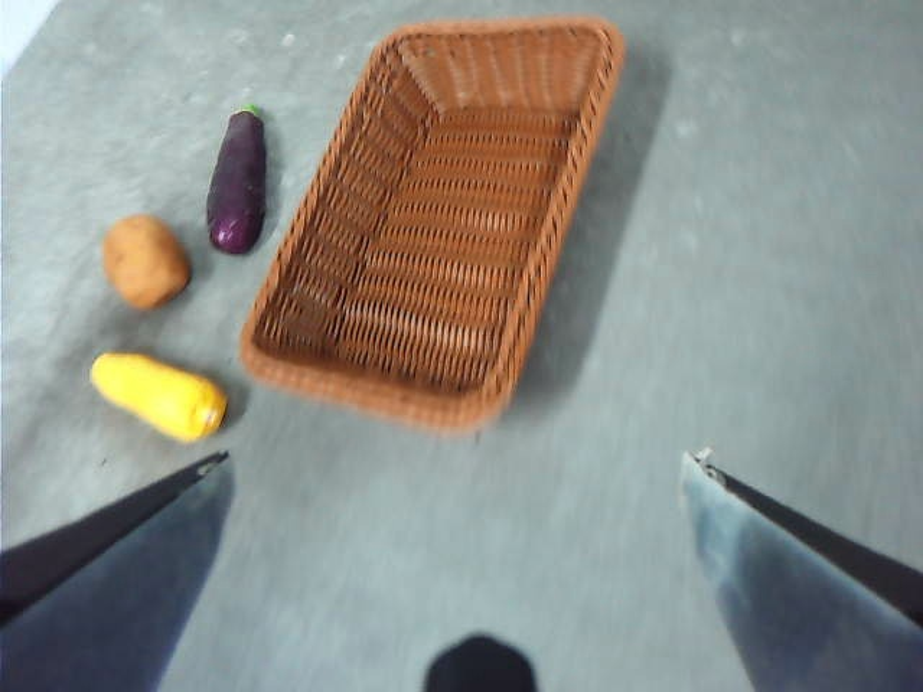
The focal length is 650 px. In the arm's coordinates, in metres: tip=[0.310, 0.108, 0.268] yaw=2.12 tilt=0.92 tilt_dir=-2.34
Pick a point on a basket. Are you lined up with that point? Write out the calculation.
Basket: at (442, 216)
Going straight down, the gripper lands at: (614, 614)
Gap right in the picture: about -0.095 m
Gap up in the picture: about 0.268 m
Picture right, in the arm's axes = (cos(yaw), sin(yaw)) = (cos(2.12), sin(2.12)) = (-0.522, 0.853)
Picture up, in the arm's axes = (-sin(yaw), cos(yaw)) = (-0.853, -0.522)
Move = gap right * picture right + gap up * picture up = -0.095 * (-0.522, 0.853) + 0.268 * (-0.853, -0.522) = (-0.179, -0.221) m
New position = tip + move = (0.310, 0.108) + (-0.179, -0.221) = (0.131, -0.113) m
Length of the move = sqrt((-0.179)^2 + (-0.221)^2) = 0.284 m
Lined up (within 0.02 m)? 0.284 >= 0.02, so no
